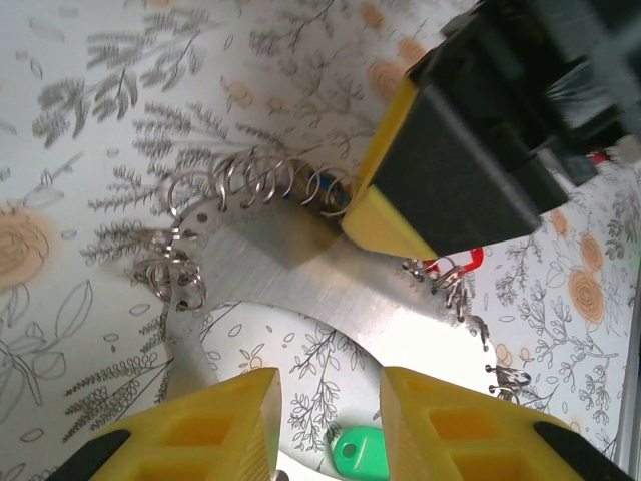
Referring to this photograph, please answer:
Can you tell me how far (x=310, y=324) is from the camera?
6.87 inches

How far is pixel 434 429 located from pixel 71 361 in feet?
0.404

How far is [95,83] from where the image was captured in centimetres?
16.3

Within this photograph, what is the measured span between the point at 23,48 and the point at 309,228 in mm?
138

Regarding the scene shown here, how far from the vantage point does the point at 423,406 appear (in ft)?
0.230

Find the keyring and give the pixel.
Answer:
[301, 286]

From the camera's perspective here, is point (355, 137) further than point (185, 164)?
Yes

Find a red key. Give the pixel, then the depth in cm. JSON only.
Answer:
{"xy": [473, 265], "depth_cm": 23.3}

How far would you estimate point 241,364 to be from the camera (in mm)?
156

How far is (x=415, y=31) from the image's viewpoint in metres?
0.282

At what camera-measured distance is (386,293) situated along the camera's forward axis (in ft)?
0.651

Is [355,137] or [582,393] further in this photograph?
[582,393]

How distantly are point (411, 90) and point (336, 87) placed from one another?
7.2 cm

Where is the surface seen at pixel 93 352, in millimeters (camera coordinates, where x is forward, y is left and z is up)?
(134, 80, -38)

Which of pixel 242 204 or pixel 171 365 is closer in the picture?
pixel 171 365

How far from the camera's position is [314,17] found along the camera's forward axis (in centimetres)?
23.8

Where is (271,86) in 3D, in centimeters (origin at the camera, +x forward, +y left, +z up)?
(20.6, 2.7, 8.2)

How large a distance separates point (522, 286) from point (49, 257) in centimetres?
25.3

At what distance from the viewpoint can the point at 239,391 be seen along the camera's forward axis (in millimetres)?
79

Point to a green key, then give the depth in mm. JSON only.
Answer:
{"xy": [360, 452], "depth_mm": 160}
